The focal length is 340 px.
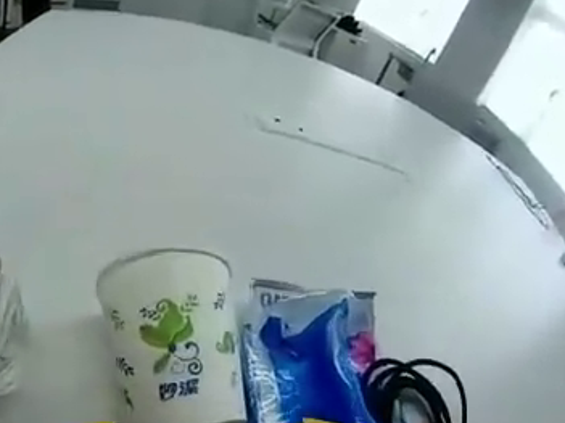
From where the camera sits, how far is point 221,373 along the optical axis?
12.7cm

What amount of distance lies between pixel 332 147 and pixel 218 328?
39.9cm

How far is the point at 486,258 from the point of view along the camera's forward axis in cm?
50.2

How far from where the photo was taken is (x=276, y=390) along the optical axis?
154 millimetres

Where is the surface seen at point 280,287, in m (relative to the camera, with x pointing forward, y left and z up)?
(0.221, 0.001, -0.050)

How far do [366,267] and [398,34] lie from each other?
12.872ft

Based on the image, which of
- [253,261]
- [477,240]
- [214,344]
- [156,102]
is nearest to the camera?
[214,344]

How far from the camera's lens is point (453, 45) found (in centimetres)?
264.2

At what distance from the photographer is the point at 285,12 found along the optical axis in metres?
2.18

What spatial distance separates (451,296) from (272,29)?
7.908 feet

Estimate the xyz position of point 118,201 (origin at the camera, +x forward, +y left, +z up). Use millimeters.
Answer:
(247, 128, 11)

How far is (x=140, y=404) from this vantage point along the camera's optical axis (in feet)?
0.37

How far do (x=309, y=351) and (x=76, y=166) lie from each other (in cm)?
24.2

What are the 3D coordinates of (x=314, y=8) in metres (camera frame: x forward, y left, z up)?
(2.171, -0.310, 1.490)

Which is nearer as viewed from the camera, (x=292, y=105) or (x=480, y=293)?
(x=480, y=293)

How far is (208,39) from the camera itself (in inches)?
28.92

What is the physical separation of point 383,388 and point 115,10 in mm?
2619

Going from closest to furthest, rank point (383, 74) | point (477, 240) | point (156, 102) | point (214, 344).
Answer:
point (214, 344) → point (156, 102) → point (477, 240) → point (383, 74)

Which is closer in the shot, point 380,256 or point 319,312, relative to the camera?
point 319,312

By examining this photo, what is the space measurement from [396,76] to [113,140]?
10.564 ft

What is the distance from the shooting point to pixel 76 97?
13.52 inches

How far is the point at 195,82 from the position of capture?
1.599 feet

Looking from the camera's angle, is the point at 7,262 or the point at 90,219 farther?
the point at 90,219
